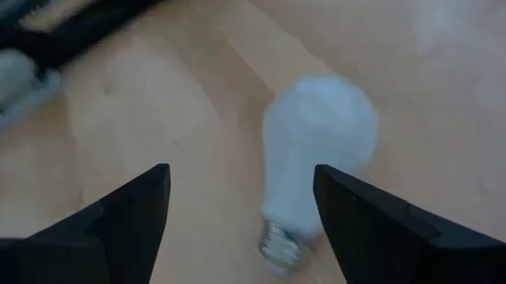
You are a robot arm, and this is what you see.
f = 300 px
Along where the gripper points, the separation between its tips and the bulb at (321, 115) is 4.0 centimeters.
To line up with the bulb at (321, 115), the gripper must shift right.
